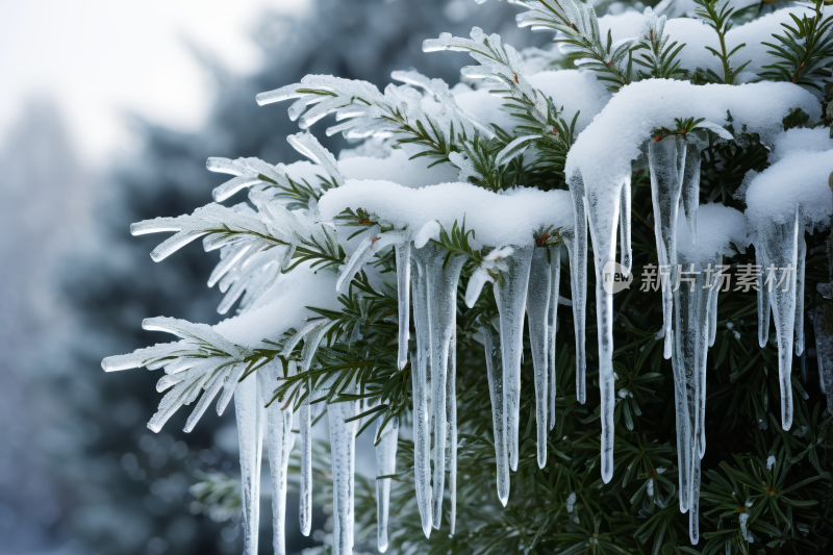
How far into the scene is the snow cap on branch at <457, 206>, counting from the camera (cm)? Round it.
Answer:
Approx. 46 centimetres
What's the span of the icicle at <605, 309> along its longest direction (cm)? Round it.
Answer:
Approx. 19 centimetres
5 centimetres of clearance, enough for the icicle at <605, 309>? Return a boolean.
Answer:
True
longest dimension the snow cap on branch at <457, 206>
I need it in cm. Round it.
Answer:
Approx. 18 centimetres
